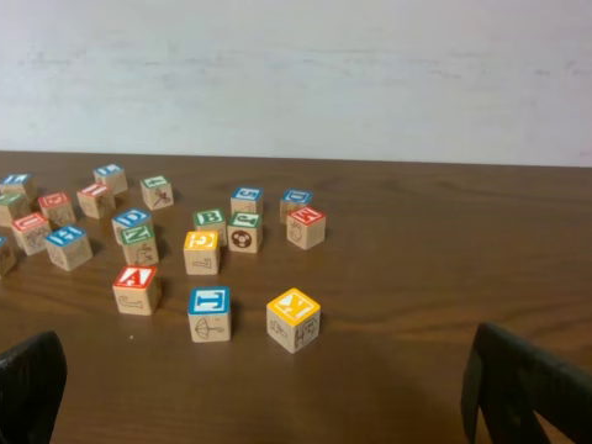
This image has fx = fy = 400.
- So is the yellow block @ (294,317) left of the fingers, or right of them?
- To bring the tool in line with the yellow block @ (294,317), nudge it right.
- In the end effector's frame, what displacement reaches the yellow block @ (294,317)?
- The TCP reaches the yellow block @ (294,317) after a tool-frame translation of 0.024 m right, 0.115 m down and 0.165 m forward.
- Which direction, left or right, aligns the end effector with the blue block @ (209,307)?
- To grasp the blue block @ (209,307), the jaws have to slide left.
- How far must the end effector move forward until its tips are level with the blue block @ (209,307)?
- Along the tool axis, the blue block @ (209,307) sits beyond the tool tip by 0.177 m.
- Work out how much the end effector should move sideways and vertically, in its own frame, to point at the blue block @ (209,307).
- In the tool frame, pointing the fingers straight at the blue block @ (209,307) calls for a shift of 0.040 m left and 0.115 m down.
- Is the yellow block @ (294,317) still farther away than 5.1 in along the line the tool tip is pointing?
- yes
